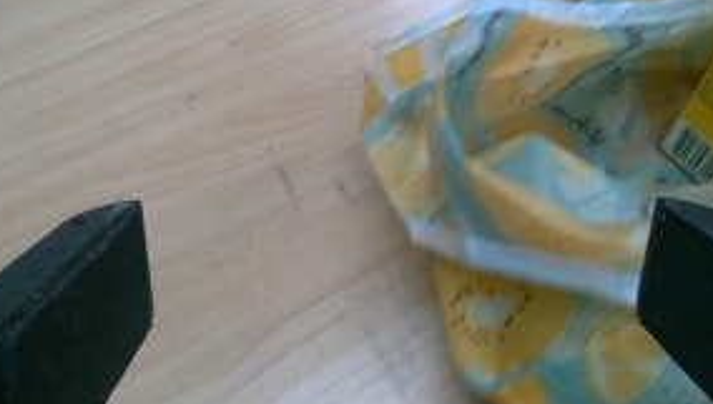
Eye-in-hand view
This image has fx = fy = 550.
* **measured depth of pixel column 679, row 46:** 21.2 cm
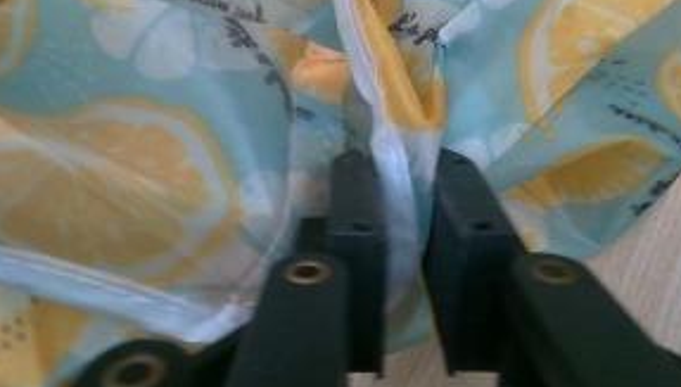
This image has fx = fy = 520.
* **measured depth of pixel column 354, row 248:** 7.6 cm
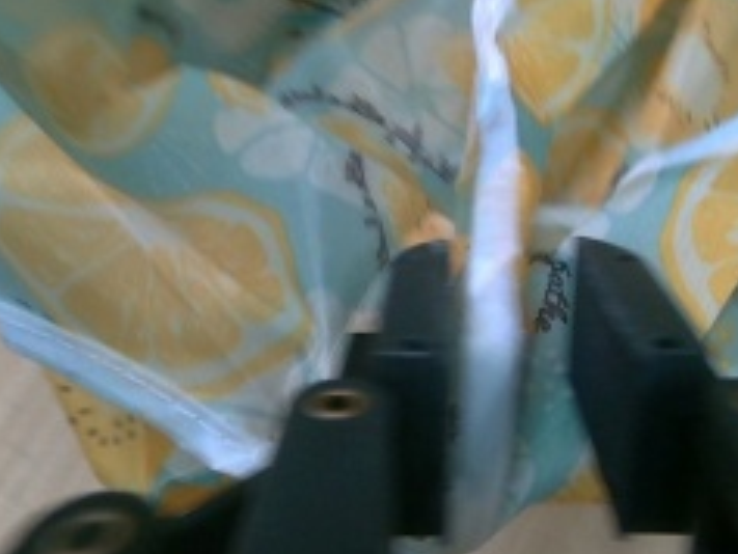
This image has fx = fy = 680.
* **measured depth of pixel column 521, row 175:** 11.4 cm
